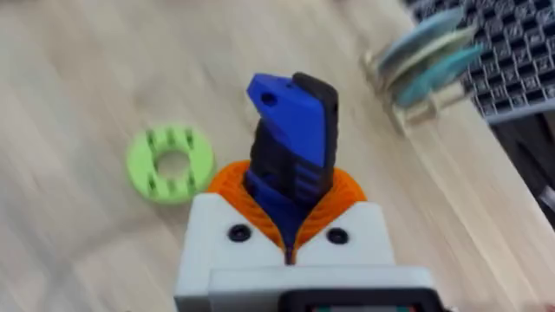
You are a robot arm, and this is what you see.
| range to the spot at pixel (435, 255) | 431mm |
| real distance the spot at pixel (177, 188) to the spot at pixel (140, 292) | 112mm |
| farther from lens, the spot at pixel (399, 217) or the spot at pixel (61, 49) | the spot at pixel (399, 217) |
